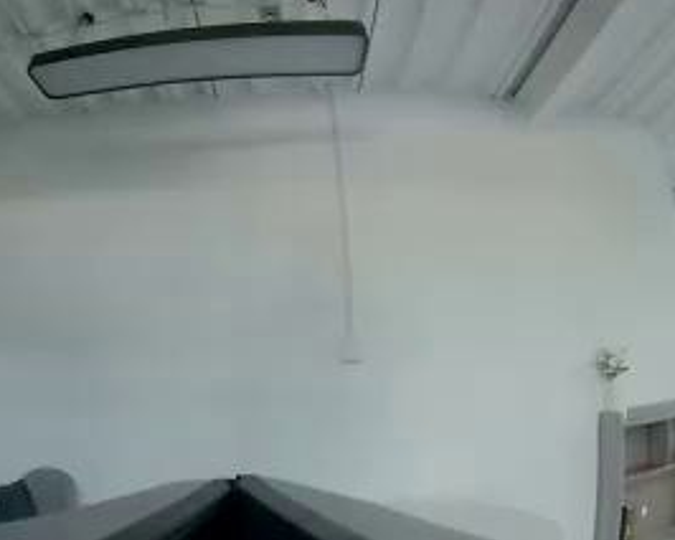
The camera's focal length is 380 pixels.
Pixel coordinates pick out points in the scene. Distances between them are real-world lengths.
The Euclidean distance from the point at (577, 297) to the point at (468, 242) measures 2 ft.
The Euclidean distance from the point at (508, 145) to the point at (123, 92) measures 6 ft.
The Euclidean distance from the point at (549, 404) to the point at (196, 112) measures 7 ft.
